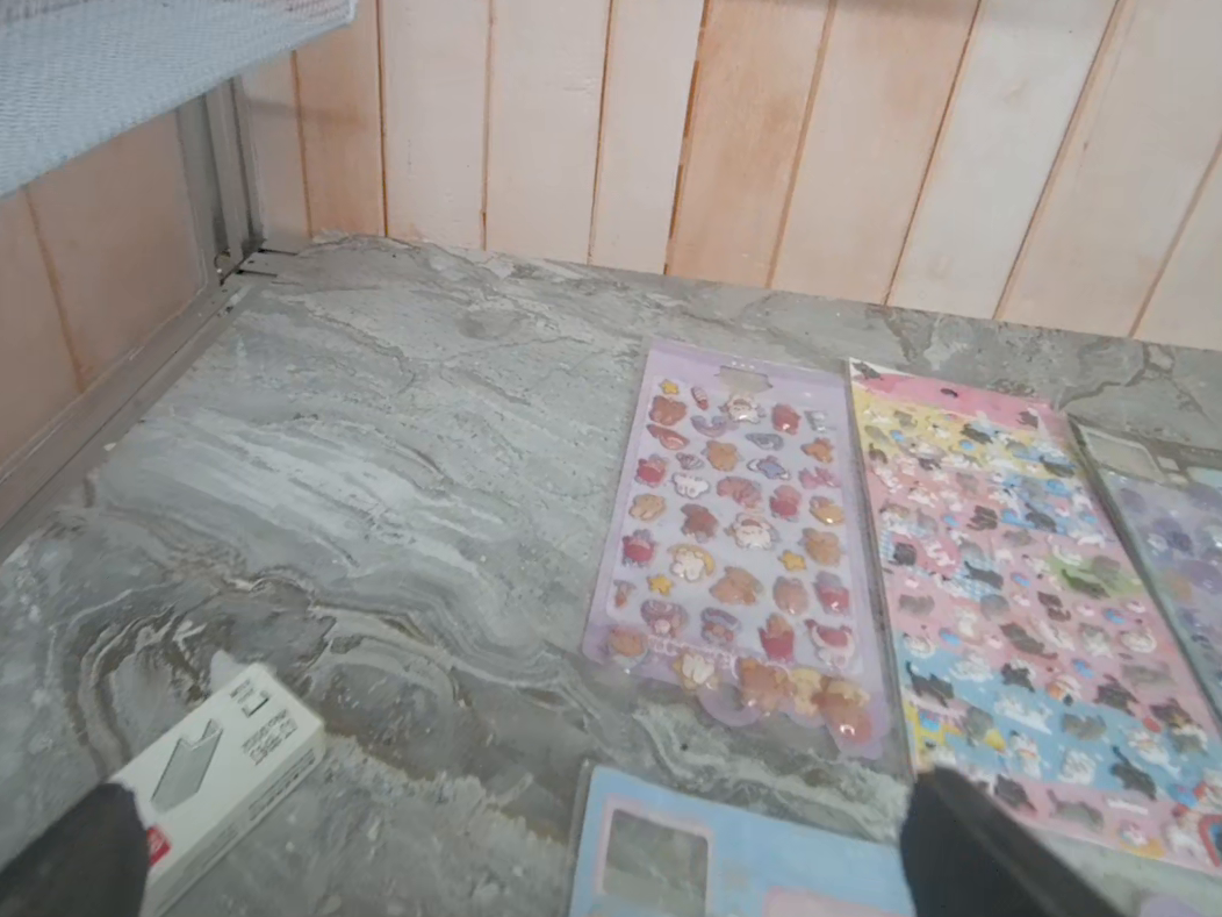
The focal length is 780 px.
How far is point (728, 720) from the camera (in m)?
0.233
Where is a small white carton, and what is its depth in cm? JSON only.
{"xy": [228, 766], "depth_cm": 20.4}
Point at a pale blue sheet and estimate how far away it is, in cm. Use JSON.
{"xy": [709, 905], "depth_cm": 19.2}
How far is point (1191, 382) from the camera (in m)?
0.391
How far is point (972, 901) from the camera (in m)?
0.080
